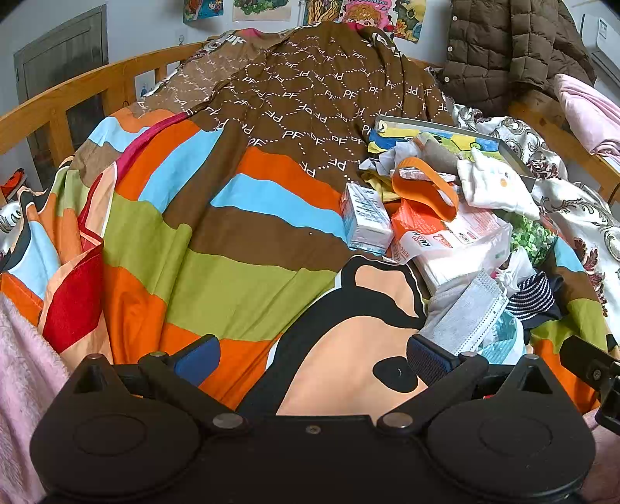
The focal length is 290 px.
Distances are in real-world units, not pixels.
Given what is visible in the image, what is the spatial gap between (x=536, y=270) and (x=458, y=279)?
18.6cm

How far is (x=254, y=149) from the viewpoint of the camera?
0.411 m

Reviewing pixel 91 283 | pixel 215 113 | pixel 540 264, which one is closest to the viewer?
pixel 91 283

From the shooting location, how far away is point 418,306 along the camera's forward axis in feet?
1.023

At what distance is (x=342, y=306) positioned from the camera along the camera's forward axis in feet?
0.863

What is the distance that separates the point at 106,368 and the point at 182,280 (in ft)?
0.642

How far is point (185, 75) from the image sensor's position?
59.4cm

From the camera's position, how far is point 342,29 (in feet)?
2.513

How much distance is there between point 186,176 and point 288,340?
0.252 meters

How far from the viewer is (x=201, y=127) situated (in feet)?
1.363

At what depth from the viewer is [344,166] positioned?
0.493 meters

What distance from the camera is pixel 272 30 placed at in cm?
97.7

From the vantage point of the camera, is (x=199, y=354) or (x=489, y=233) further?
(x=489, y=233)

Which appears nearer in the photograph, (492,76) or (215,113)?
(215,113)

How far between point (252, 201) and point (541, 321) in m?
0.387

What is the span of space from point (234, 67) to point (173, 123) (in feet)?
1.688

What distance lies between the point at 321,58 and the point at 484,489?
0.895 m

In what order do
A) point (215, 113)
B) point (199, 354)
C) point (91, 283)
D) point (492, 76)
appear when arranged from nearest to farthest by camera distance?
point (199, 354) → point (91, 283) → point (215, 113) → point (492, 76)

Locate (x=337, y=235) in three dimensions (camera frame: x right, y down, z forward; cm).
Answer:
(2.9, -4.1, 37.0)

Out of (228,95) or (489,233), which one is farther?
(228,95)

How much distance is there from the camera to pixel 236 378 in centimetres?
21.5

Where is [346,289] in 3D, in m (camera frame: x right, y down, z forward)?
(0.031, 0.022, 0.277)

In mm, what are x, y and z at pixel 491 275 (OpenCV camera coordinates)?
(223, 10, 316)
